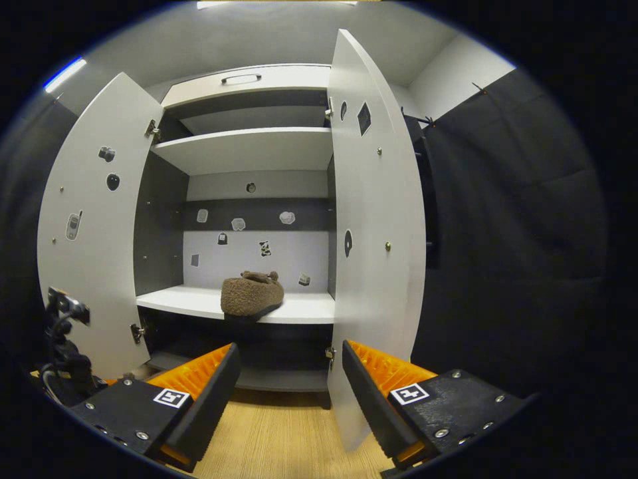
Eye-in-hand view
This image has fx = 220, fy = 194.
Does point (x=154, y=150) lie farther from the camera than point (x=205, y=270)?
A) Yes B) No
B) No
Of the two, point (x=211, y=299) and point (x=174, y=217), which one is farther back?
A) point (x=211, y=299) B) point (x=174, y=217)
B) point (x=174, y=217)
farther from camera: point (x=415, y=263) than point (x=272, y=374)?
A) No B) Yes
A) No
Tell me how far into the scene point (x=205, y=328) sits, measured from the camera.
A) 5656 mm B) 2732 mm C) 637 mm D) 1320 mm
C) 637 mm
